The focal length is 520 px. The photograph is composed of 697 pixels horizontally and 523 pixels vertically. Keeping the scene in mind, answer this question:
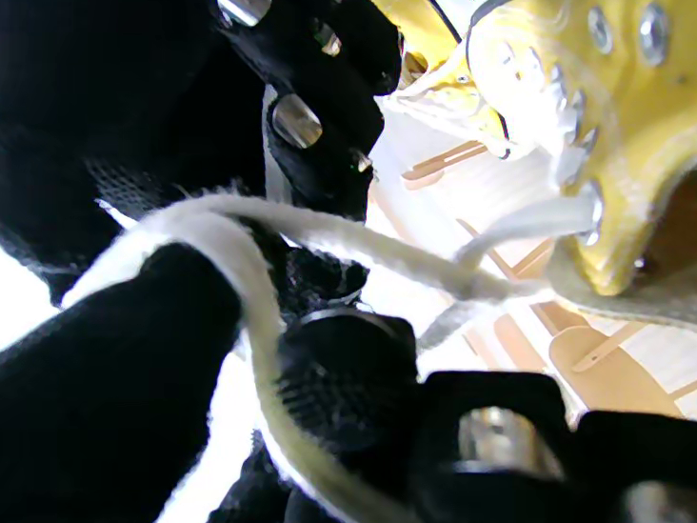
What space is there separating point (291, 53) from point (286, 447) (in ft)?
0.304

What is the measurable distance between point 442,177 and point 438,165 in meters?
0.016

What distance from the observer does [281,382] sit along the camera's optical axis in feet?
0.249

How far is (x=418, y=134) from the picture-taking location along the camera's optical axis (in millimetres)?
576

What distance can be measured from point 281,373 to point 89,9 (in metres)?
0.097

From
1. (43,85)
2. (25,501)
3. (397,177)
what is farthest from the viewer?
(397,177)

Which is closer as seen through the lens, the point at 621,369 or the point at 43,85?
the point at 43,85

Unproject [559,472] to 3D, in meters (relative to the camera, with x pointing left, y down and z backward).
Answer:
(-0.025, 0.025, -0.060)

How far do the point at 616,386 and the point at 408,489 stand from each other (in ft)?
1.277

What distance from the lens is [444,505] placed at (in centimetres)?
6.0

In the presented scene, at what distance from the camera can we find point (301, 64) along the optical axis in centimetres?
12.9

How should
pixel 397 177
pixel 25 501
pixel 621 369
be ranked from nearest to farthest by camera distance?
pixel 25 501 < pixel 621 369 < pixel 397 177

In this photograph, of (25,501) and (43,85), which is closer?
(25,501)

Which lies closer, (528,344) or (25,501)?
(25,501)

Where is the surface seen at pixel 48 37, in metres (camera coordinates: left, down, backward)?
(0.065, -0.048, -0.117)

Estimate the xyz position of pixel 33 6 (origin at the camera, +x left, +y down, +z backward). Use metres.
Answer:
(0.067, -0.055, -0.116)

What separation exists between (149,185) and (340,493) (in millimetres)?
97

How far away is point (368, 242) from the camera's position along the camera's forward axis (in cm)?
10.1

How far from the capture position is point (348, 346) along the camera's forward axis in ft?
0.244

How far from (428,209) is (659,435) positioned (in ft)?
1.569

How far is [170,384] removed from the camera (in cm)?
6.6

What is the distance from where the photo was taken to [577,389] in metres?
0.404

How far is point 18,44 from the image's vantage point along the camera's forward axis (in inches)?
4.56
